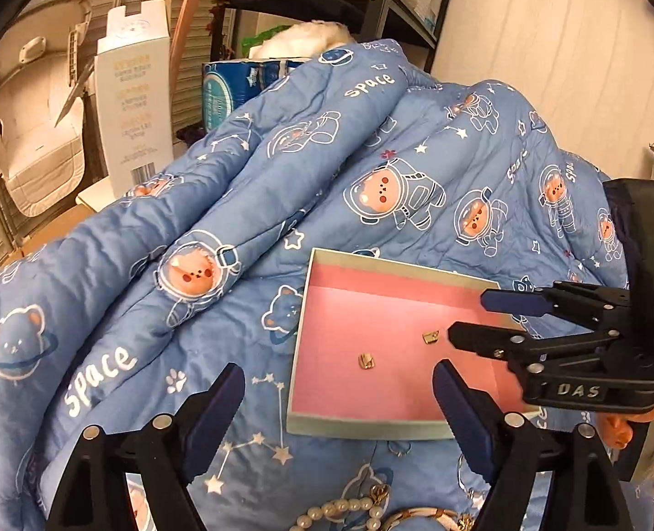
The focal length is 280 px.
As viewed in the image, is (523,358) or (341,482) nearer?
(523,358)

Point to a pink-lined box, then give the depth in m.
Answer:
(308, 337), 0.236 m

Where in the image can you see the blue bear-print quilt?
(249, 209)

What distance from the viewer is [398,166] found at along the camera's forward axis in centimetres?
27.9

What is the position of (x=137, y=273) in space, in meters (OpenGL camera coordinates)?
(-0.154, -0.003, -0.190)

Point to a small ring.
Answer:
(400,449)

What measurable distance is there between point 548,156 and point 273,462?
1.726ft

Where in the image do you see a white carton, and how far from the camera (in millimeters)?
[132,113], 290 millimeters

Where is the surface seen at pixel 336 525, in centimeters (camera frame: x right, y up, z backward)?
(0.4, -16.9, -12.4)

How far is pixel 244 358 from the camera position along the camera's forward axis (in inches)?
8.17

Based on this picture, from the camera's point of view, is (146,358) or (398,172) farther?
(398,172)

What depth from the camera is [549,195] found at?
34.4cm

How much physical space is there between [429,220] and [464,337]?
0.617ft

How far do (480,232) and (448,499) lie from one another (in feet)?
1.030

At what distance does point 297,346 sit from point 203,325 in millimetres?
96

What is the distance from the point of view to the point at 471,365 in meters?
0.236

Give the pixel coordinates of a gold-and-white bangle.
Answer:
(413, 524)

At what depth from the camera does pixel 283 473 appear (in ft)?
0.484

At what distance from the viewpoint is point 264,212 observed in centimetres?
23.9

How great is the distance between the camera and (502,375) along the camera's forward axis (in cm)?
21.6

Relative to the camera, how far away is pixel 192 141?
0.570m

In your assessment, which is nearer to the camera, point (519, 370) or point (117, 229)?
point (519, 370)
